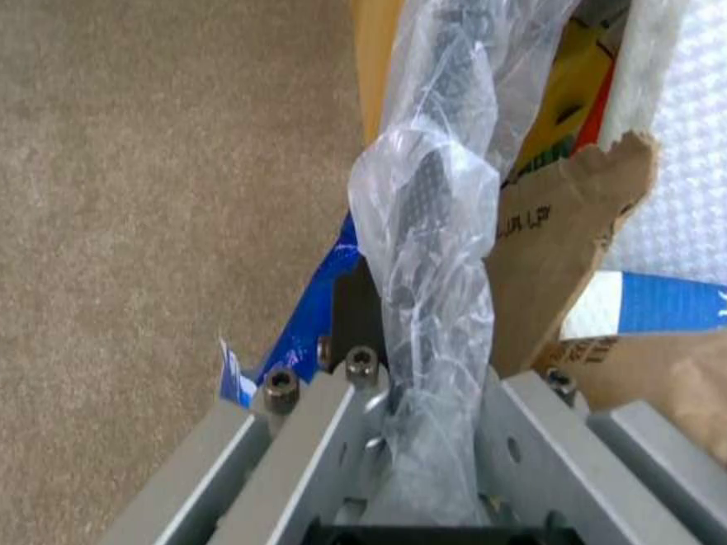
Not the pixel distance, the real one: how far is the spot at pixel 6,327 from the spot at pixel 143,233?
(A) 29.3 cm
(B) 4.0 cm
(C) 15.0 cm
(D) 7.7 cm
C
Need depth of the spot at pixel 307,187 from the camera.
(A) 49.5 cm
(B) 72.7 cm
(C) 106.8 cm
A
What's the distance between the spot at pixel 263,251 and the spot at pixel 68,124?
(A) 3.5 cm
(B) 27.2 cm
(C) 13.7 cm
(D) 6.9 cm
B
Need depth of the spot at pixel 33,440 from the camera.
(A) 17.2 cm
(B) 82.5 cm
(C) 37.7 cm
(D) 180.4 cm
C
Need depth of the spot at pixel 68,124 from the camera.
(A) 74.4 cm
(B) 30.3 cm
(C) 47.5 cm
C
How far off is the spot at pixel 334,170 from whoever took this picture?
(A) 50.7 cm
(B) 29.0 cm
A
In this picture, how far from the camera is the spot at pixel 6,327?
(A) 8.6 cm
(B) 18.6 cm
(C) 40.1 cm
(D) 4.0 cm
C
